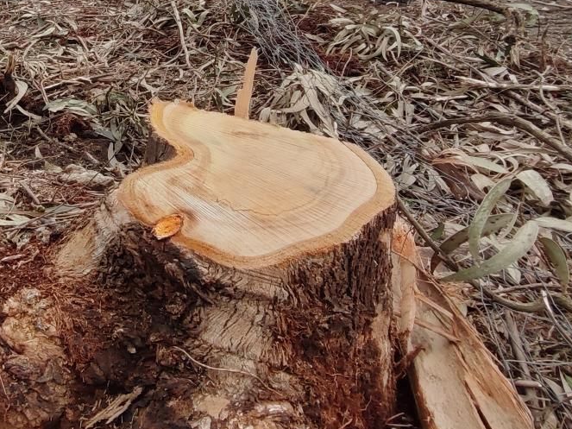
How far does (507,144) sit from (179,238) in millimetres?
1927

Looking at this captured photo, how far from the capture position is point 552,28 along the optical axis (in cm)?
410

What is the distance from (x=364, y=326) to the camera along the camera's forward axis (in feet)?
3.87

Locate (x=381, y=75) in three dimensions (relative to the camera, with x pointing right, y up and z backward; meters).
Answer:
(0.48, 0.75, -3.06)

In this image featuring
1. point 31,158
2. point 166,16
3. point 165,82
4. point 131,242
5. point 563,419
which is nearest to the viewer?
point 131,242

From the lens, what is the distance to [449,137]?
2644mm

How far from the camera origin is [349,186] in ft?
3.95

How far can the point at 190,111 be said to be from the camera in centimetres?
150

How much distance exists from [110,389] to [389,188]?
0.65 m

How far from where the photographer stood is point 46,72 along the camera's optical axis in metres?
2.63

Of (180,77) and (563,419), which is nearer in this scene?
(563,419)

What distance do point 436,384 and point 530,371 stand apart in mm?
344

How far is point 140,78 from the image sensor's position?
2.71 metres

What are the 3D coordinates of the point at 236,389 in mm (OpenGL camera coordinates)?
(-94, -270, -993)

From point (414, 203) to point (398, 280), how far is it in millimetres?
788

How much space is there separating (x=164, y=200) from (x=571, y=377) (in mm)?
1099

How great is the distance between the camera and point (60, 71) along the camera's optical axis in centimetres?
267

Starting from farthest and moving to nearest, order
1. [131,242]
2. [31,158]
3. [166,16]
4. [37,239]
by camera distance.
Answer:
[166,16] → [31,158] → [37,239] → [131,242]

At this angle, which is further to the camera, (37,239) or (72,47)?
(72,47)

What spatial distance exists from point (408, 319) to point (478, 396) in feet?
0.58

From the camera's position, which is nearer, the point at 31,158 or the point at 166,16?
the point at 31,158

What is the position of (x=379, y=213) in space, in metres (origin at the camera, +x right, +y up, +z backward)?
(0.16, 0.02, -1.13)

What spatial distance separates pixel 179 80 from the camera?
9.05ft
